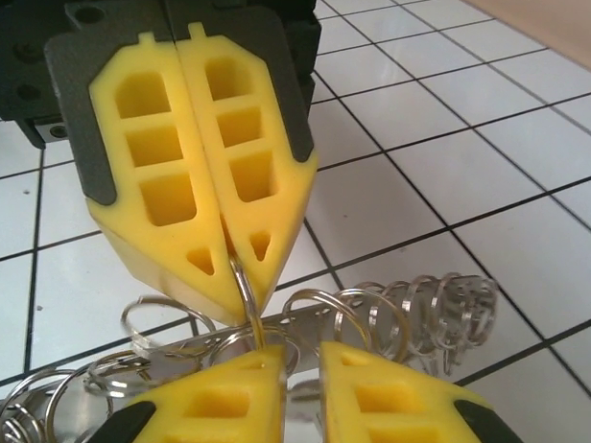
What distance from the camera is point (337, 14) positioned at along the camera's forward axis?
0.561 metres

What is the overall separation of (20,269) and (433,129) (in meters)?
0.373

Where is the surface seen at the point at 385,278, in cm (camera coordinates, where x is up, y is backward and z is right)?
(-4.0, -26.4, 6.3)

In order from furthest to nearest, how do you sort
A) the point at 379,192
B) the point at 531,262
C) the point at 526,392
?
the point at 379,192, the point at 531,262, the point at 526,392

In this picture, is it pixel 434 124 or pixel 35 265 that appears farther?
pixel 434 124

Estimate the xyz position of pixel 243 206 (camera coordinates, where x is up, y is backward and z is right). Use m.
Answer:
(0.003, -0.084, -0.012)

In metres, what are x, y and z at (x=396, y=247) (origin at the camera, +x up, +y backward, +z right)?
(-0.020, -0.283, 0.075)

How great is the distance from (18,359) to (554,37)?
665 mm

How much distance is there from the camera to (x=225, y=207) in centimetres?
8.3

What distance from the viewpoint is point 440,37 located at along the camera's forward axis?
1.665ft

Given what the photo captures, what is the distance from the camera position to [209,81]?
90 millimetres

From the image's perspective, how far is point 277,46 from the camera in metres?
0.094

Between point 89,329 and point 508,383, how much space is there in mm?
259

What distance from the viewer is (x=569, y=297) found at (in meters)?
0.252

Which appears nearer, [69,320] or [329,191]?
[69,320]

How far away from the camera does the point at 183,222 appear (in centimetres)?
8.0

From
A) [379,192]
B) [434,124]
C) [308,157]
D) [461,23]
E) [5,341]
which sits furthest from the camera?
[461,23]

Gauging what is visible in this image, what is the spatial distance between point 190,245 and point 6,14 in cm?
7.1

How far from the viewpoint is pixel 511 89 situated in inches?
16.57

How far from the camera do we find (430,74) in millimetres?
445

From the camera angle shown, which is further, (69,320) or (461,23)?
(461,23)

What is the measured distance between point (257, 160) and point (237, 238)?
0.75 inches

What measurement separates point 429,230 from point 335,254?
77 mm
